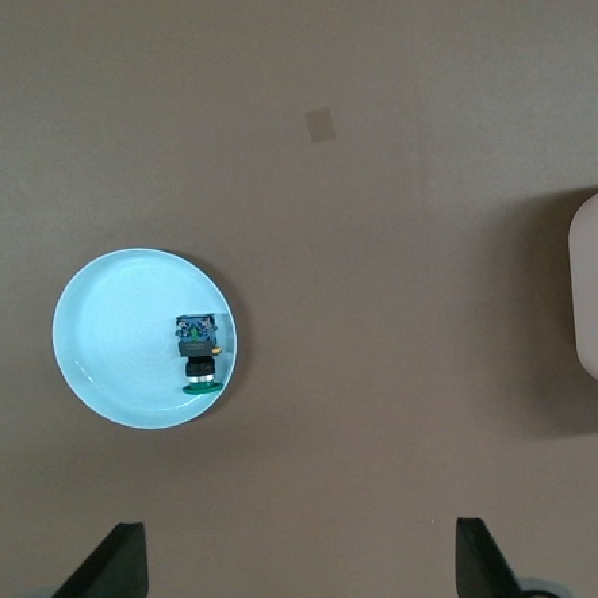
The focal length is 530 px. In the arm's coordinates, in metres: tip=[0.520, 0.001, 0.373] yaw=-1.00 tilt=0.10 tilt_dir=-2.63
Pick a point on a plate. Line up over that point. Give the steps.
Plate: at (121, 361)
Where the gripper would land: (329, 322)
Offset right in the image ≈ -0.218 m
Offset up in the image ≈ -0.037 m
Image right, in the arm's axes = (cos(yaw), sin(yaw)) = (cos(-1.00), sin(-1.00)) = (0.540, -0.841)
Image up, in the arm's axes = (-sin(yaw), cos(yaw)) = (0.841, 0.540)
Move = offset right × image right + offset up × image up = -0.218 × (0.540, -0.841) + (-0.037) × (0.841, 0.540) = (-0.149, 0.163) m
New position = tip + move = (0.520, 0.001) + (-0.149, 0.163) = (0.371, 0.164) m
Distance to move = √((-0.149)² + 0.163²) = 0.221 m
Lined up before moving (within 0.02 m)? 0.221 ≥ 0.02, so no
